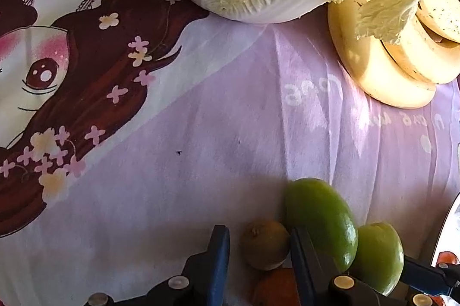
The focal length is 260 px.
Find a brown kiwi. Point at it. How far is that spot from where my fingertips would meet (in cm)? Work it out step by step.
Where the fingertips would meet: pixel (256, 234), depth: about 13.1 cm
Brown kiwi: pixel (263, 243), depth: about 12.0 cm
Ahead = object depth - fingertip depth = 12.0 - 13.1 = -1.1 cm
Right of the fingertips: about 0.3 cm
Down from the fingertips: about 0.2 cm
Distance = sqrt(ahead^2 + right^2 + down^2) = sqrt((-1.1)^2 + 0.3^2 + 0.2^2) = 1.2 cm
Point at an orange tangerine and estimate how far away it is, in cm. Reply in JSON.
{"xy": [277, 303], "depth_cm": 10.9}
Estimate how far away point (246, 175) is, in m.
0.14
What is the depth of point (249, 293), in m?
0.13
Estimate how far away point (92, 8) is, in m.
0.12
